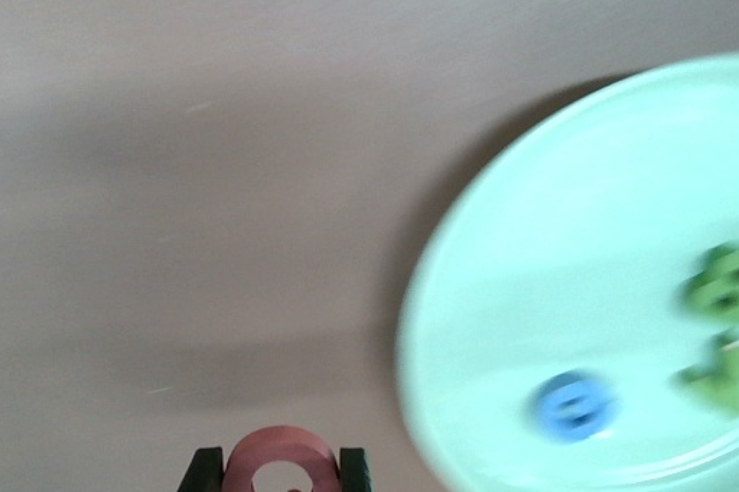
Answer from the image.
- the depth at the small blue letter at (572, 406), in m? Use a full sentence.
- Looking through the camera, the small blue letter at (572, 406) is about 0.234 m away.
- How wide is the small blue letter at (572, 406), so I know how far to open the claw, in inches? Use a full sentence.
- The estimated width of the small blue letter at (572, 406) is 1.4 in.
